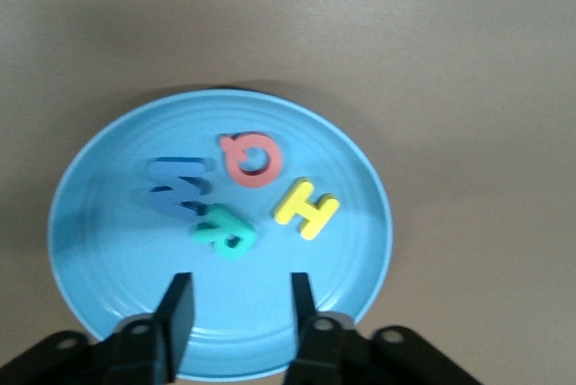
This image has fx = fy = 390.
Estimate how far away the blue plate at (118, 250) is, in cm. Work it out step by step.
True size ≈ 19.3 cm
Edge pixels: (72, 162), (371, 302)
Size in the image = √((371 - 72)² + (302 - 162)²) = 330 px
Depth = focal length × true size / size in the image = 390 × 19.3 / 330 = 22.8 cm
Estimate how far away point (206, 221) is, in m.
0.24
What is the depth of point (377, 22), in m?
0.21
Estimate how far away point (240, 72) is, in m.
0.22
